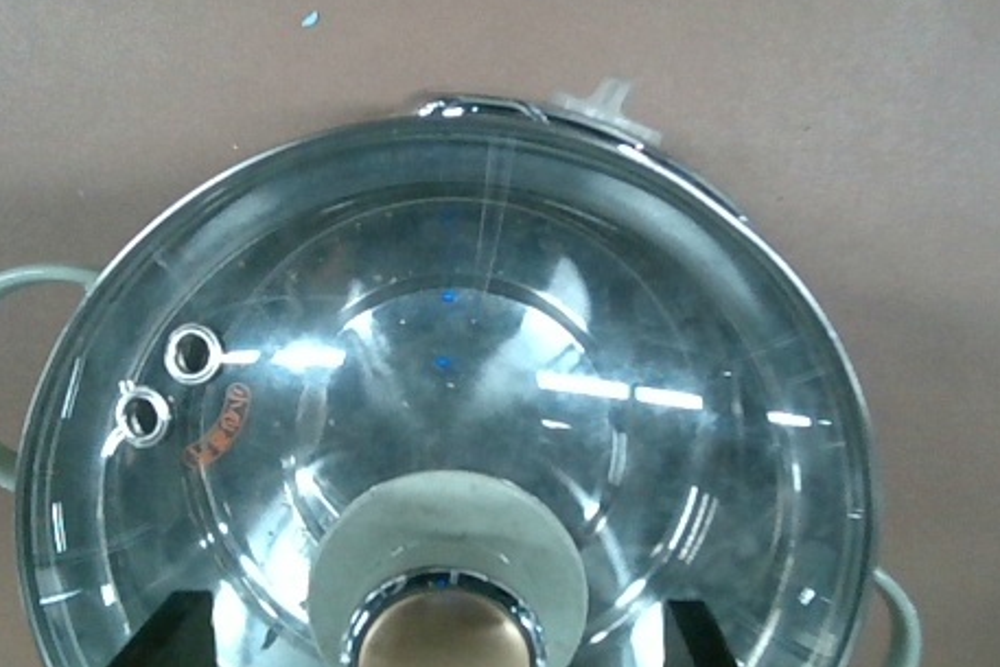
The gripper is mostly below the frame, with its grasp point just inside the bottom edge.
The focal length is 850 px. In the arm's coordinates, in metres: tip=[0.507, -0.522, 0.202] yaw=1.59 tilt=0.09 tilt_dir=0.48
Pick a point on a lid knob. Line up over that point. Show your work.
Lid knob: pixel (436, 654)
Going straight down, the gripper lands at: (440, 617)
Gap right in the image: about -0.001 m
Gap up in the image: about -0.008 m
Image right, in the arm's axes = (cos(yaw), sin(yaw)) = (cos(1.59), sin(1.59)) = (-0.019, 1.000)
Image up, in the arm's axes = (-sin(yaw), cos(yaw)) = (-1.000, -0.019)
Move = gap right * image right + gap up * image up = -0.001 * (-0.019, 1.000) + (-0.008) * (-1.000, -0.019) = (0.008, -0.001) m
New position = tip + move = (0.507, -0.522) + (0.008, -0.001) = (0.515, -0.523) m
Distance to move = sqrt(0.008^2 + (-0.001)^2) = 0.008 m
Lined up to begin with (within 0.02 m)? 0.008 < 0.02, so yes
